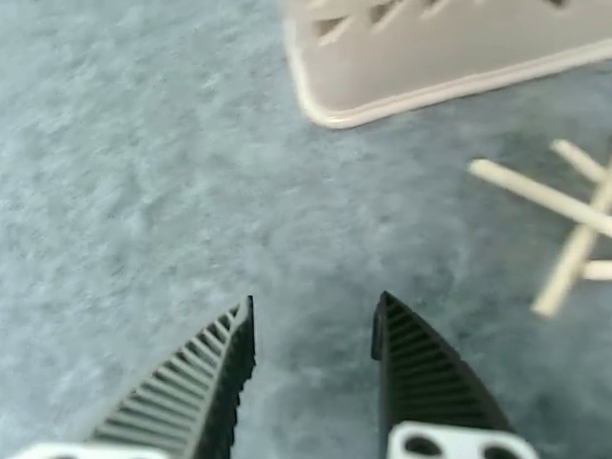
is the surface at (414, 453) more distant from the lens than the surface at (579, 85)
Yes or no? no
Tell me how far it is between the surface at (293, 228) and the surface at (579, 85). 10.9 centimeters or so.
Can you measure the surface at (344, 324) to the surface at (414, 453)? About 7.5 centimeters, straight-line.
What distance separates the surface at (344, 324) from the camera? That's 14.8 centimeters.
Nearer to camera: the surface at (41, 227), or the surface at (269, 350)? The surface at (269, 350) is nearer.
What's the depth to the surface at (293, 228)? The surface at (293, 228) sits about 16.2 centimeters away.
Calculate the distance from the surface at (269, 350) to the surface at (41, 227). About 10.6 centimeters, straight-line.
